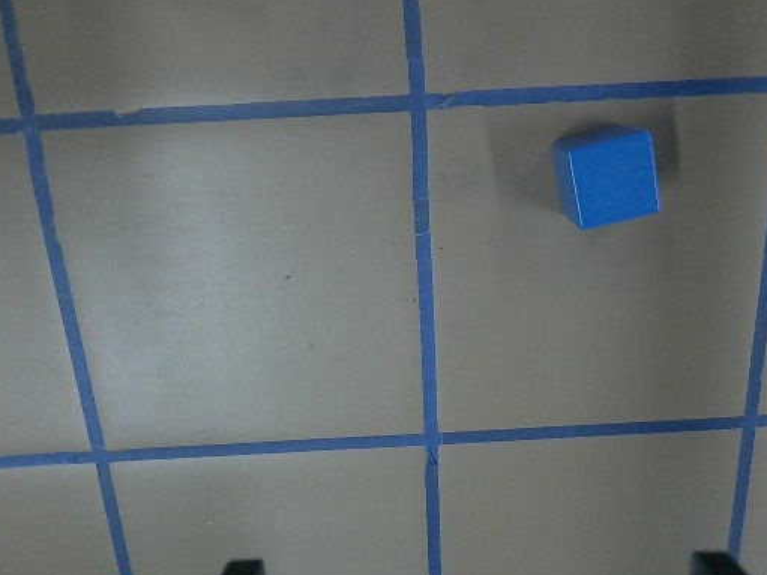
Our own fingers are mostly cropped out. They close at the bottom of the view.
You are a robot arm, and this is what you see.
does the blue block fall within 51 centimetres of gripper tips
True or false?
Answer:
True.
